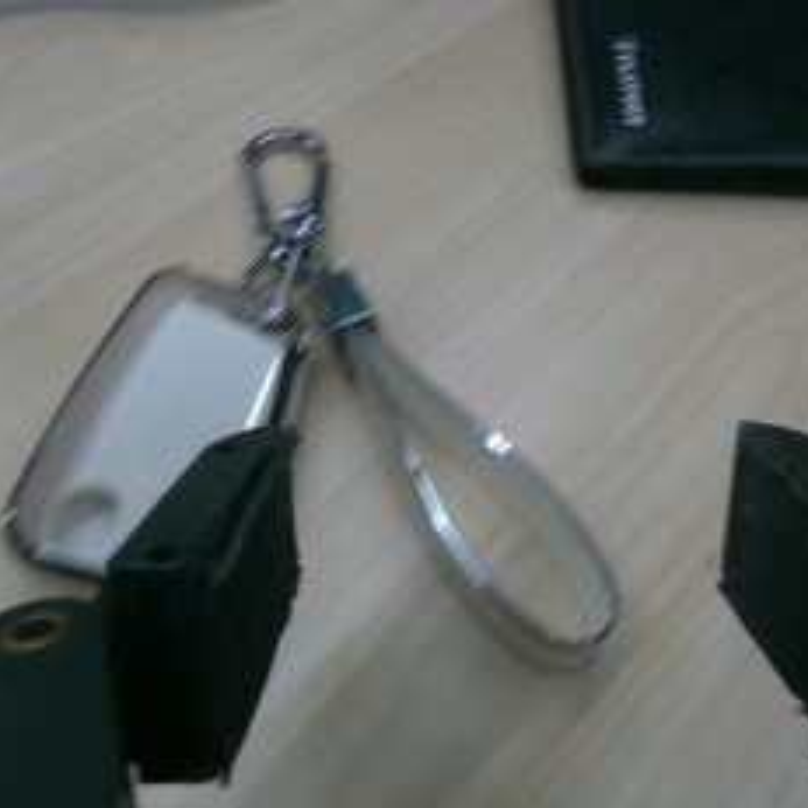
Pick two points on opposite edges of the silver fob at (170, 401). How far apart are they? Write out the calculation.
Actual size ≈ 6.4 cm
Edges: (54, 565), (247, 295)
Apparent size = √((247 − 54)² + (565 − 295)²) = 332 px
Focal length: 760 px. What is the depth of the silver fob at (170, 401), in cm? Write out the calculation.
Depth = focal length × actual size / apparent size = 760 × 6.4 / 332 = 14.7 cm
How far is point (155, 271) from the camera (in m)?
0.17
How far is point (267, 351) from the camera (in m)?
0.15
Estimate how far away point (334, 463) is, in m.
0.15
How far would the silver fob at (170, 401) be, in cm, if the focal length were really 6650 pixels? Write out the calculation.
Depth = focal length × actual size / apparent size = 6650 × 6.4 / 332 = 128.2 cm
